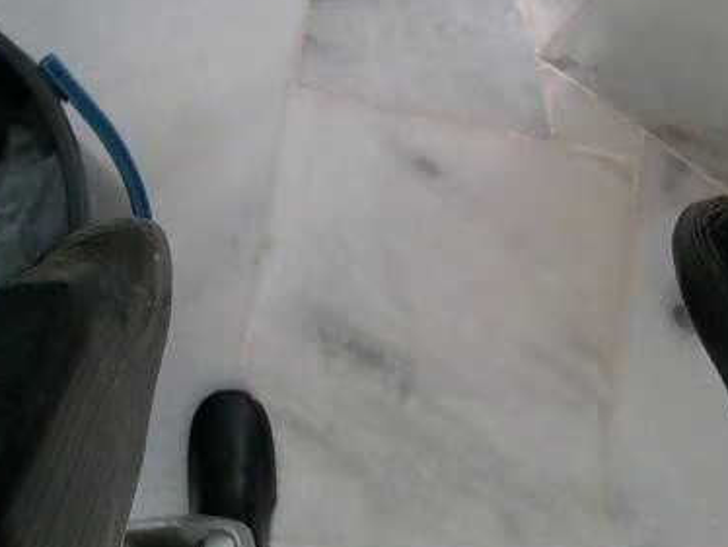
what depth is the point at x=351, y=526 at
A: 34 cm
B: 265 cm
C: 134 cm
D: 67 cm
D

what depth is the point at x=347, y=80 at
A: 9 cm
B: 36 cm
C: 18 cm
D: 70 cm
D

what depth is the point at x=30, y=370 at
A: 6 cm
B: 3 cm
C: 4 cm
A

